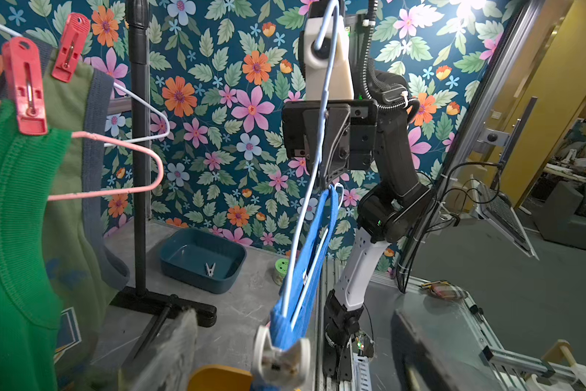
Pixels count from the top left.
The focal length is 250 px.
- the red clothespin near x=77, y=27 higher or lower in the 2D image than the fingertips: higher
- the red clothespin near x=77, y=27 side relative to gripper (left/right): left
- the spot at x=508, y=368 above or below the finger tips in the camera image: below
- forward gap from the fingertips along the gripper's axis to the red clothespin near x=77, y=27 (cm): 18.7
